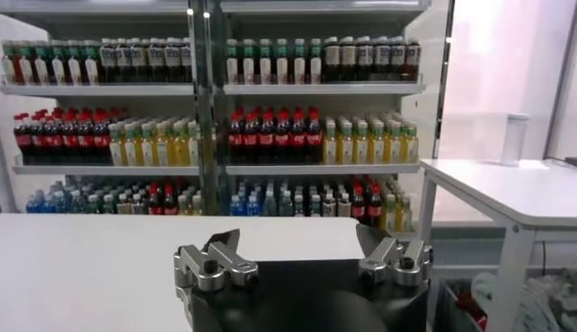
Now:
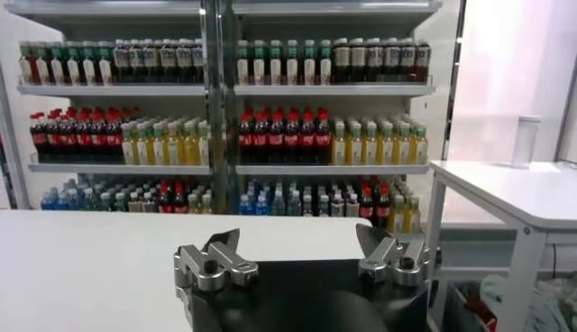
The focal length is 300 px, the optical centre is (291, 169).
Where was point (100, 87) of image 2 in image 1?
[86, 87]
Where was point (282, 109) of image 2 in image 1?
[273, 109]
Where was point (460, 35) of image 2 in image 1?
[449, 34]
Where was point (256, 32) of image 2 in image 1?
[246, 30]
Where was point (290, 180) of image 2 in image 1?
[281, 181]
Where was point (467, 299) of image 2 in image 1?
[458, 297]
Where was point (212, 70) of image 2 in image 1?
[200, 70]
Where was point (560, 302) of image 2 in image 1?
[549, 299]
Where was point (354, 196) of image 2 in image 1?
[346, 195]
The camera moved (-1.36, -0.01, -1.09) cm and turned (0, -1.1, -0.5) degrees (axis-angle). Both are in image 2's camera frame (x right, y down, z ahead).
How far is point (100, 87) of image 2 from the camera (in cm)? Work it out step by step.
Same point in image 1: (86, 87)
Lens distortion: small
With the camera's turn undone = (86, 87) rotated by (0, 1.1, 0.5) degrees = (95, 86)
Parallax in x = 95 - 100 = -5 px, too small to triangulate
Depth ≈ 131.9 cm
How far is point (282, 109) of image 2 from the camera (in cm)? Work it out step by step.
Same point in image 1: (273, 109)
Lens distortion: small
With the camera's turn undone = (273, 109) rotated by (0, 1.1, 0.5) degrees = (279, 109)
Parallax in x = 279 - 282 = -3 px, too small to triangulate
Depth ≈ 161.0 cm
